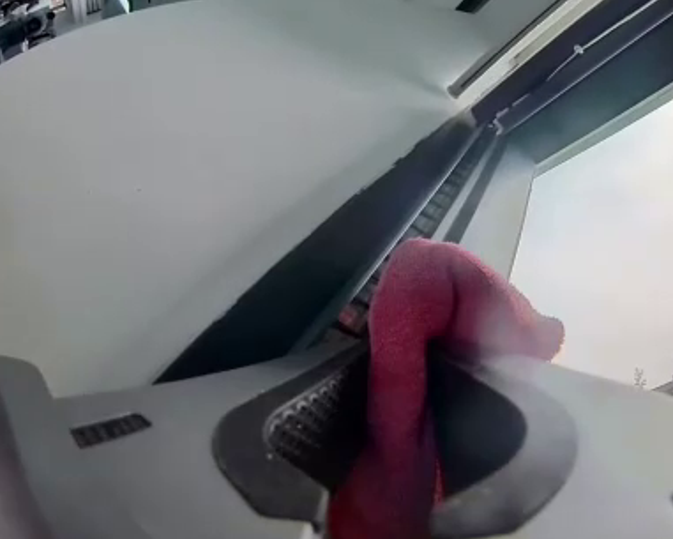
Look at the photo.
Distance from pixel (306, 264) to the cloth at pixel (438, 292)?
~9.0 cm
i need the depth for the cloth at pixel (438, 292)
~9.3 cm
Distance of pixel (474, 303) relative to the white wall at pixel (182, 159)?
~17.0 cm
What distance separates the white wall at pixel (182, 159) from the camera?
~14.6 cm
